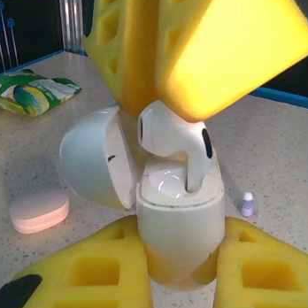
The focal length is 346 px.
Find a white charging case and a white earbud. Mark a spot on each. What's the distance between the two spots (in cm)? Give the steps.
White charging case: pixel (177, 231), depth: about 7.0 cm
White earbud: pixel (177, 134), depth: about 7.6 cm
Difference in the image plane: about 1.9 cm
Depth difference = 7.6 - 7.0 = 0.6 cm
Total distance = sqrt(difference in the image plane^2 + depth difference^2) = sqrt(1.9^2 + 0.6^2) = 2.0 cm
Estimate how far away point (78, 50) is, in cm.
89.2
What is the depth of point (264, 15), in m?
0.075
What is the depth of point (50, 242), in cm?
34.2
